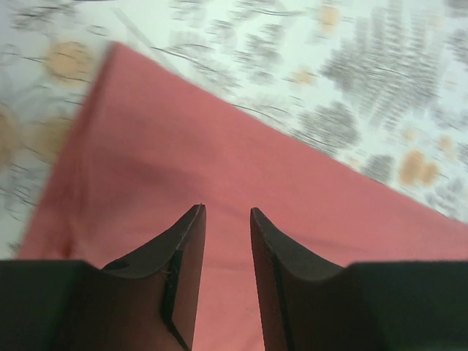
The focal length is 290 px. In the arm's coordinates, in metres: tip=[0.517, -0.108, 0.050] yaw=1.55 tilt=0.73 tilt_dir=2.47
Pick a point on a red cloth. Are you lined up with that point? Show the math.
Red cloth: pixel (156, 148)
Going straight down, the gripper lands at: (194, 188)
Error right in the picture ≈ -0.023 m
Error up in the picture ≈ 0.029 m
Picture right, in the arm's axes = (cos(yaw), sin(yaw)) = (cos(1.55), sin(1.55)) = (0.021, 1.000)
Picture up, in the arm's axes = (-sin(yaw), cos(yaw)) = (-1.000, 0.021)
Move = error right × picture right + error up × picture up = -0.023 × (0.021, 1.000) + 0.029 × (-1.000, 0.021) = (-0.029, -0.022) m
Target = tip + move = (0.517, -0.108) + (-0.029, -0.022) = (0.488, -0.130) m
Length of the move = √((-0.029)² + (-0.022)²) = 0.036 m
Lined up (within 0.02 m)? 0.036 ≥ 0.02, so no
